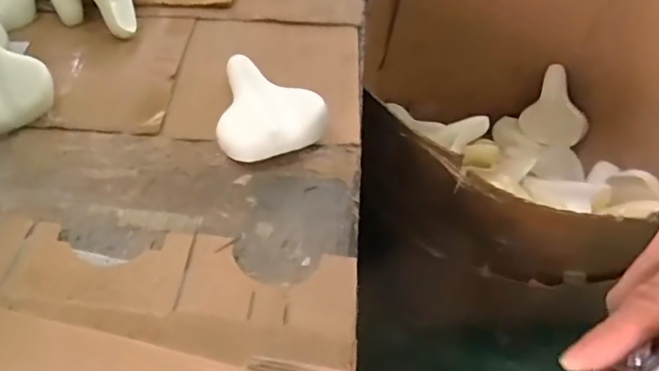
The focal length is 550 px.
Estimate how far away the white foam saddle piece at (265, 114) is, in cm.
96.8
